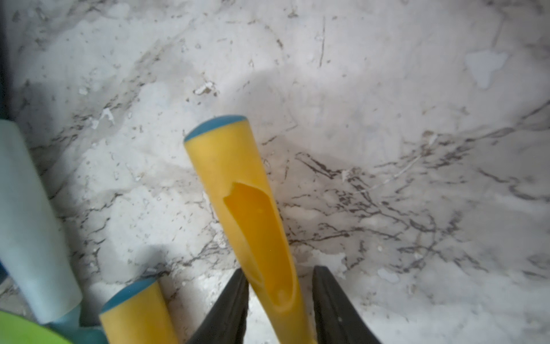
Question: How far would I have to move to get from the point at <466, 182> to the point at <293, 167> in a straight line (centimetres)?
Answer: I get 7.8 cm.

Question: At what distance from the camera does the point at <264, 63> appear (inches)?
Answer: Roughly 3.7 in.

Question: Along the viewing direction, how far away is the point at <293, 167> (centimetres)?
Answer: Depth: 9.7 cm.

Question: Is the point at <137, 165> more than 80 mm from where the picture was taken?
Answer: yes

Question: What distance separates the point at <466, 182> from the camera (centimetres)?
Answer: It's roughly 8.6 cm from the lens.

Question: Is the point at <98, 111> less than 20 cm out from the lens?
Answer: yes

